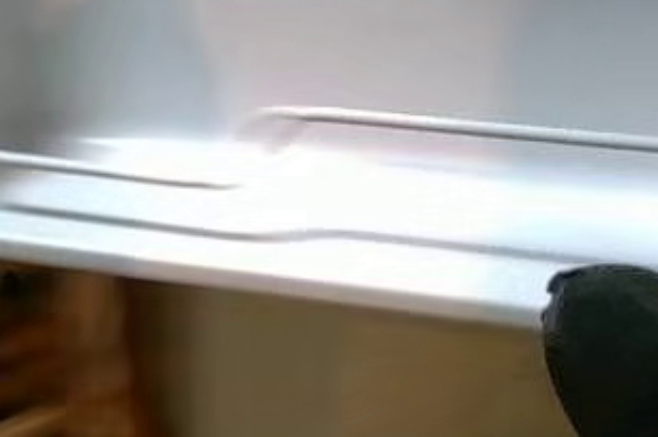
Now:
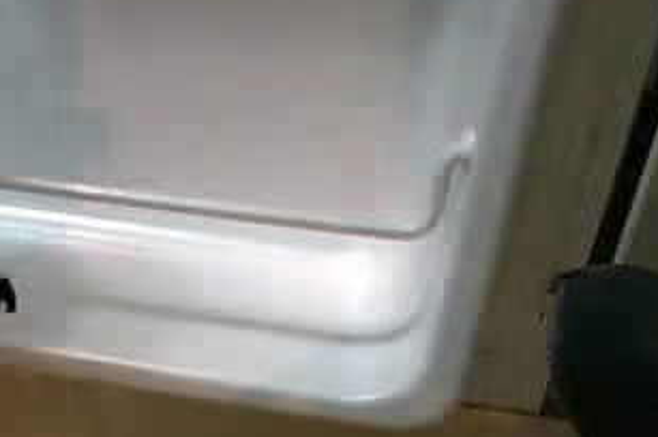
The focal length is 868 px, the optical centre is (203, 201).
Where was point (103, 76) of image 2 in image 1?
out of view
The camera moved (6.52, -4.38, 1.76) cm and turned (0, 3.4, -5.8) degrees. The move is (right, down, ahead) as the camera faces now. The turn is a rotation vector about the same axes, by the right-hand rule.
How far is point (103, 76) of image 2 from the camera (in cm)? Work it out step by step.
Match in image 1: out of view, so can't triangulate
Depth by eye ≈ 22.2 cm
